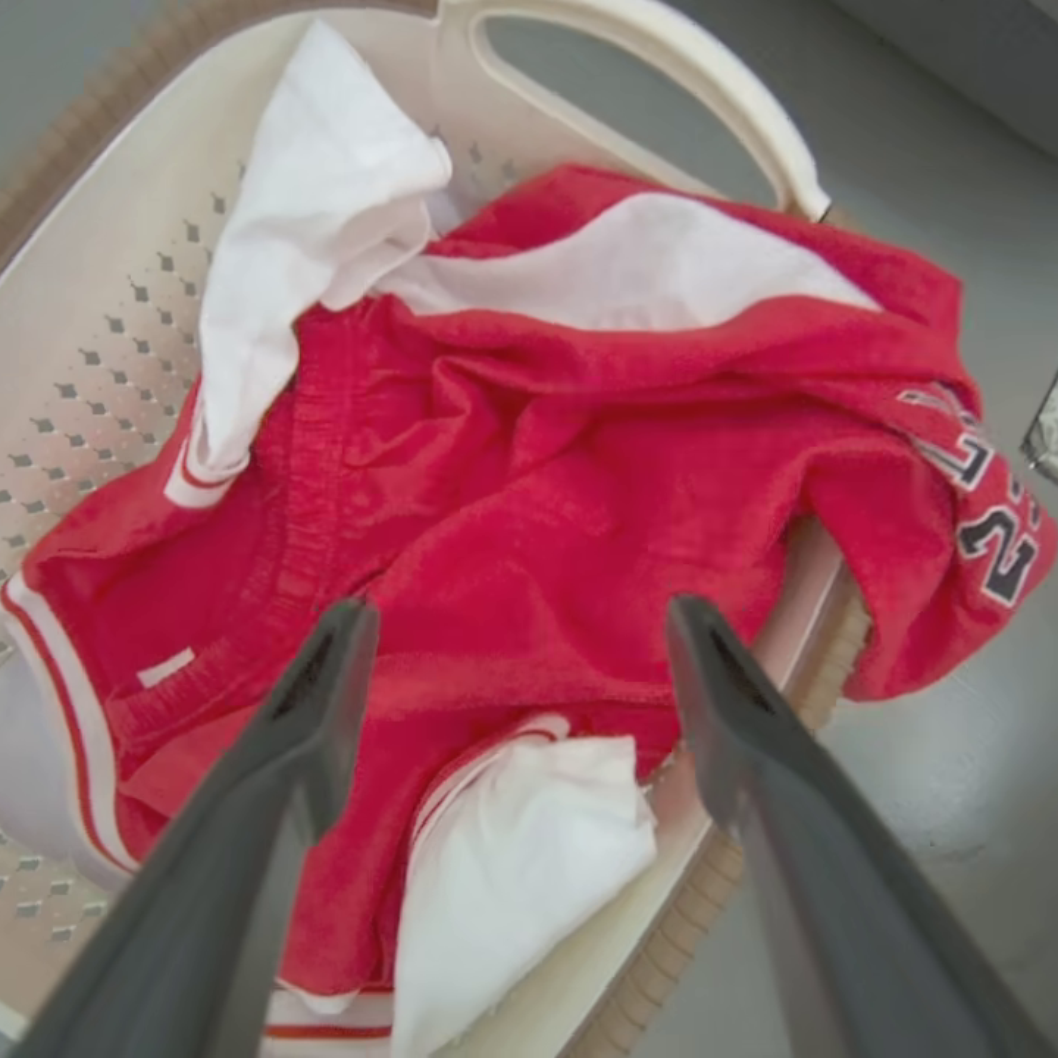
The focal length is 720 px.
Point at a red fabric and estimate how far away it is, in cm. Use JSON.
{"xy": [523, 475], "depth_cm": 20.0}
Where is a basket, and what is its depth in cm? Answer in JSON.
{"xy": [19, 387], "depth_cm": 21.2}
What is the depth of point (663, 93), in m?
0.364
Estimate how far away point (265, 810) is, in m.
0.072
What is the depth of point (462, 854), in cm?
17.8
